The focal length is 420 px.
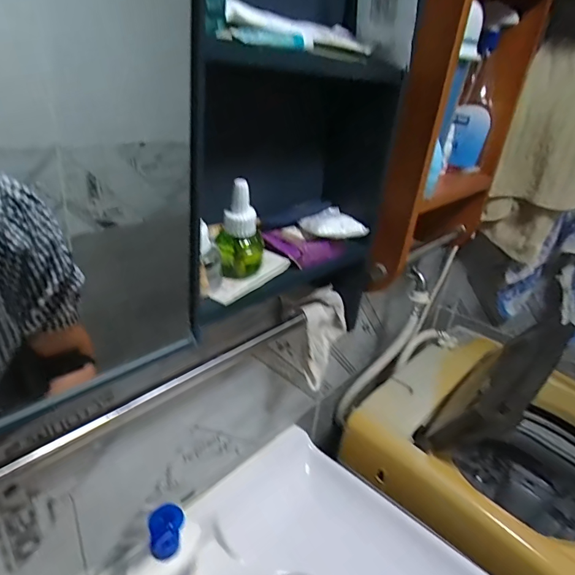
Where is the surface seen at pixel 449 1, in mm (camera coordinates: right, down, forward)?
(157, -278, 406)

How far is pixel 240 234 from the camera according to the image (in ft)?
1.205

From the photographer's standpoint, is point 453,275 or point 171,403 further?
point 453,275

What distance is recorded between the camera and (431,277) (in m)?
1.125

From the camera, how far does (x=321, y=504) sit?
68.0 cm

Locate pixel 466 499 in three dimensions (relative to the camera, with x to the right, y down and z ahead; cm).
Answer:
(28.2, 33.3, 65.5)

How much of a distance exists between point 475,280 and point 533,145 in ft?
1.240

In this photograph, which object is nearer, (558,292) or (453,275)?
(558,292)

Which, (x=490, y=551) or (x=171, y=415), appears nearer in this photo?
(x=171, y=415)

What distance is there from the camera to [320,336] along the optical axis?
0.567m

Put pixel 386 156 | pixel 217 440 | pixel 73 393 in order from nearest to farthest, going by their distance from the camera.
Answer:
1. pixel 73 393
2. pixel 386 156
3. pixel 217 440

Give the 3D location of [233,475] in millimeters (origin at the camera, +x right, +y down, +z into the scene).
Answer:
(-86, 304, 672)

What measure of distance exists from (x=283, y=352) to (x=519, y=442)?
2.459 feet

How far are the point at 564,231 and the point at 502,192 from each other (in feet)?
0.511

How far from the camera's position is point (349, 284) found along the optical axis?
1.808 feet

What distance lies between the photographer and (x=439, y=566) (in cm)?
60.5

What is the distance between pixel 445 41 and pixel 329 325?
13.86 inches

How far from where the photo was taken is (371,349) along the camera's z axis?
925 mm

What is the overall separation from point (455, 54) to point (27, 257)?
568mm

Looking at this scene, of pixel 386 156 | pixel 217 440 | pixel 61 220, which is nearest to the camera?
pixel 386 156

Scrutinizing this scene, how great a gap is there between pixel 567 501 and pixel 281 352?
88.8cm

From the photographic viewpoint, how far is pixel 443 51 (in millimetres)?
419

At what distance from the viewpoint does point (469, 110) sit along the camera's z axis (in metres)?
0.628
